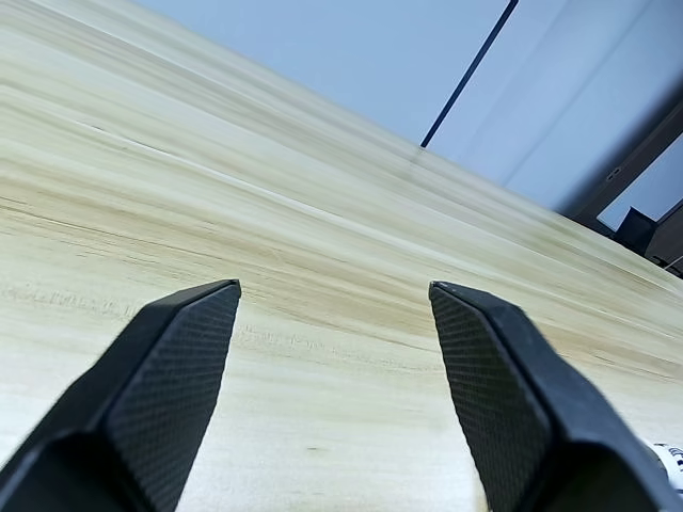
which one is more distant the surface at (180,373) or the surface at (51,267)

surface at (51,267)

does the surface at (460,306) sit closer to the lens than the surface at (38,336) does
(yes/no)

yes

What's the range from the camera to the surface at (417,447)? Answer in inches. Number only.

6.5

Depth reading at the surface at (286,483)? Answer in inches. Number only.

5.0

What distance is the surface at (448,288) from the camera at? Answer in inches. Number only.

3.6

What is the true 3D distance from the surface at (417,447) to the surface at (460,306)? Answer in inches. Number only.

4.6

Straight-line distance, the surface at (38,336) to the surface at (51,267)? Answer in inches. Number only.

1.5

